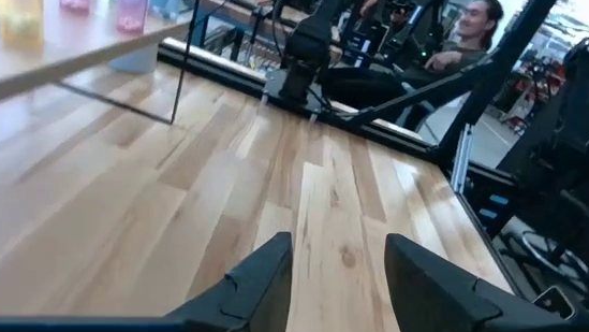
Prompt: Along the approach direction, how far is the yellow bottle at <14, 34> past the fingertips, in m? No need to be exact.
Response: Looks like 0.14 meters.

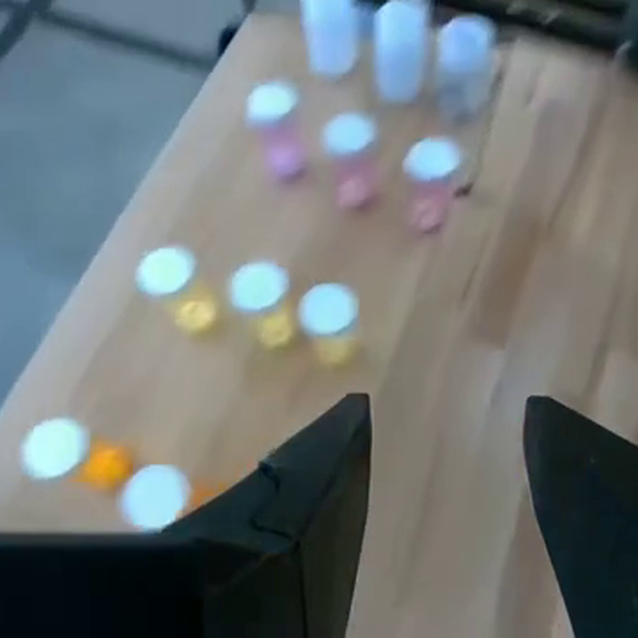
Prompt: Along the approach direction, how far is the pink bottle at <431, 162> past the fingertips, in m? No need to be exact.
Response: Looks like 0.23 meters.

